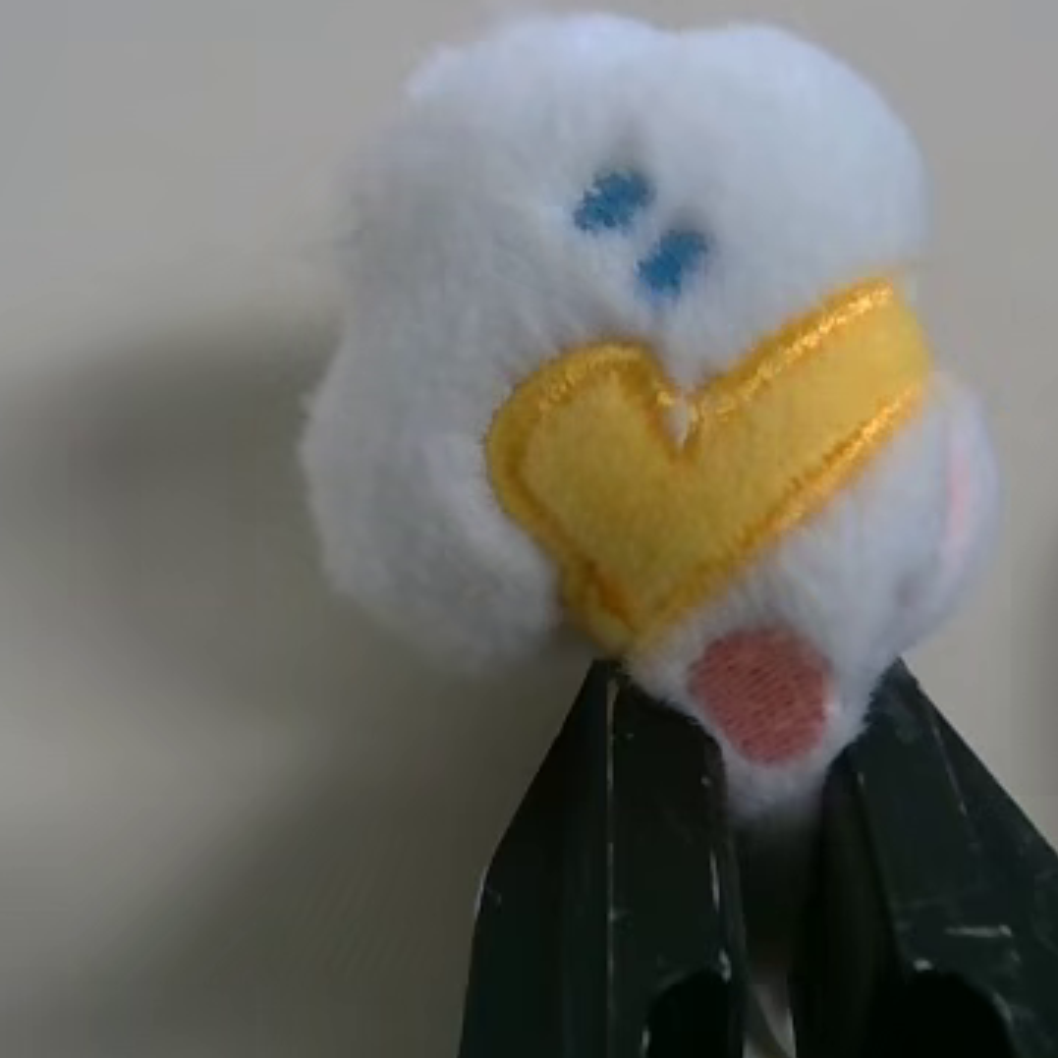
**width of the small white plush charm in centimeters? Roughly is fine. Number only.**
5

